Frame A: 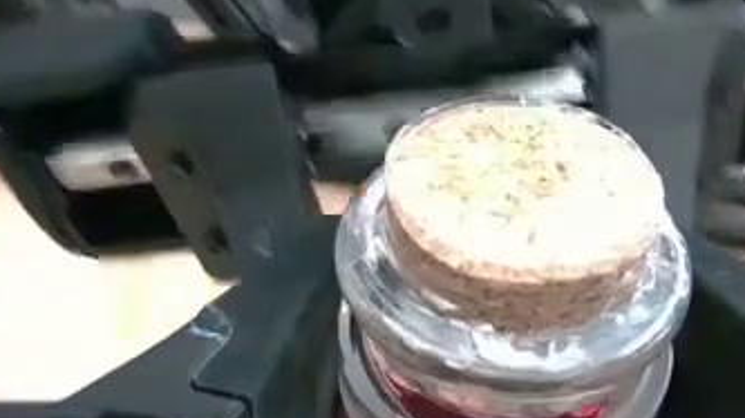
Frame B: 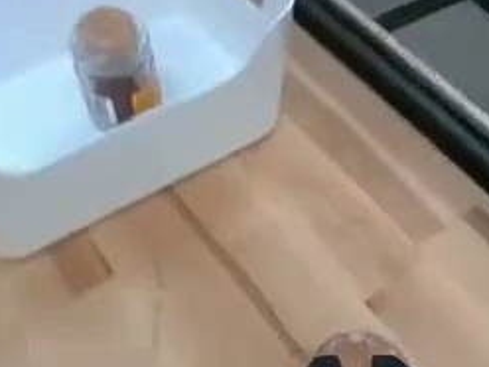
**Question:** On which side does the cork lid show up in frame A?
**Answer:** right

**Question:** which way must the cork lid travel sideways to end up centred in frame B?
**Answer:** right

